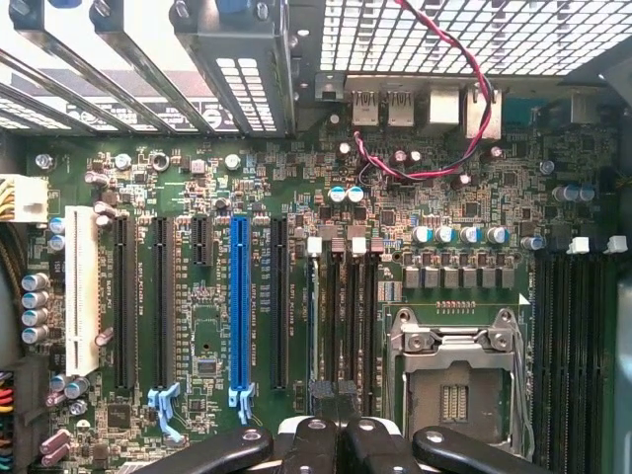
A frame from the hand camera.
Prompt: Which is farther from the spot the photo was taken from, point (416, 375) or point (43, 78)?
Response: point (416, 375)

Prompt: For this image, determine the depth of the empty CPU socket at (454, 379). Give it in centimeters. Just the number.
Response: 20.9

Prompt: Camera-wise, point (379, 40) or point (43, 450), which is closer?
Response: point (379, 40)

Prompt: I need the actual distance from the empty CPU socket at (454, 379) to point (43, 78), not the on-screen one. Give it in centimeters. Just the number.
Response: 22.7

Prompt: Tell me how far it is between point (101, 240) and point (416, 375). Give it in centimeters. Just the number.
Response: 18.4

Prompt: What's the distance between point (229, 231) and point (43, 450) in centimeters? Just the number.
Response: 14.6

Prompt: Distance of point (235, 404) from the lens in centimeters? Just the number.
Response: 19.6

